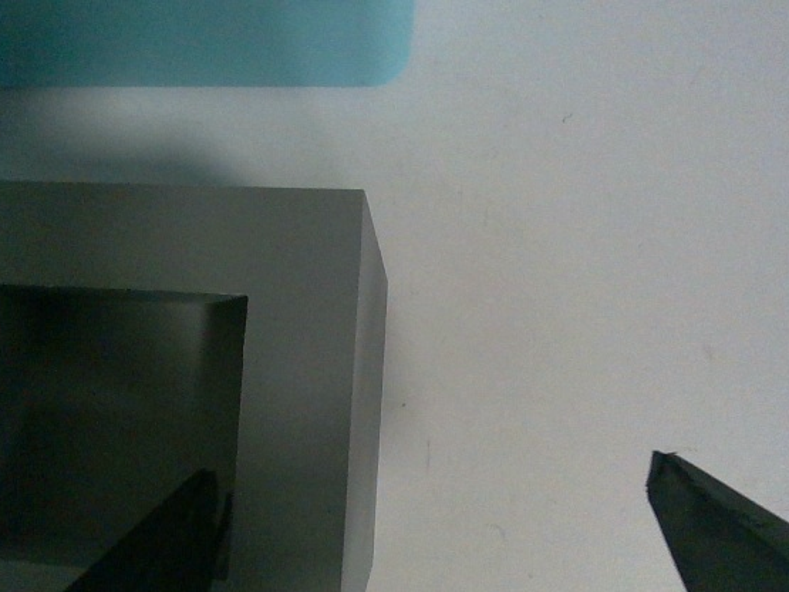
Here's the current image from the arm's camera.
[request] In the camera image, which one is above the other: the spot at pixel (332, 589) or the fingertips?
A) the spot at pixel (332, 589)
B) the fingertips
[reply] B
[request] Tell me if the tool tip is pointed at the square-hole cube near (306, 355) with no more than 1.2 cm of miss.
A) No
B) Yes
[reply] A
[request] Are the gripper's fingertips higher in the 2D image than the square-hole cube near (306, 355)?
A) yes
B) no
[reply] B
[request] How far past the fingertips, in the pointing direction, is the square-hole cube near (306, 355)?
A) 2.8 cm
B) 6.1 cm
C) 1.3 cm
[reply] C
